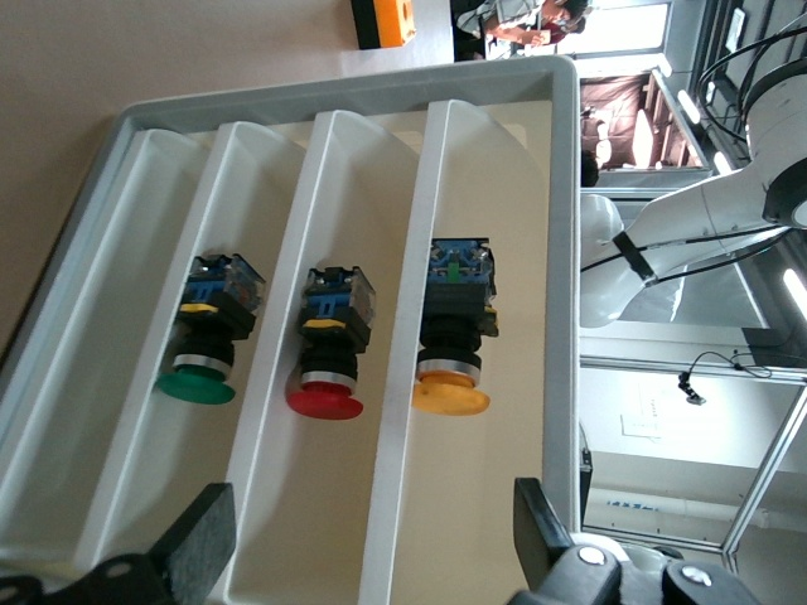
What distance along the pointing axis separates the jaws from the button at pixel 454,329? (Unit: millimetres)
66
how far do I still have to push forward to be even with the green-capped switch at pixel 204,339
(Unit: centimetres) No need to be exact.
9
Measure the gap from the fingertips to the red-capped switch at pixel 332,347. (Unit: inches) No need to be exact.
4
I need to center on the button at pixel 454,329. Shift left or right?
right
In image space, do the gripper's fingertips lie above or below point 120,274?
Below.
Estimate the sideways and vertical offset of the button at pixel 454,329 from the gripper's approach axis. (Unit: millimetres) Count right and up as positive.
[32, 47]
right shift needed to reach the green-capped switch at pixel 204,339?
Nope.
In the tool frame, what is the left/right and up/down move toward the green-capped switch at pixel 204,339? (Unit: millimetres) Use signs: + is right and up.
[-95, 38]
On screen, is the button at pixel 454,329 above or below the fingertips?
Above.
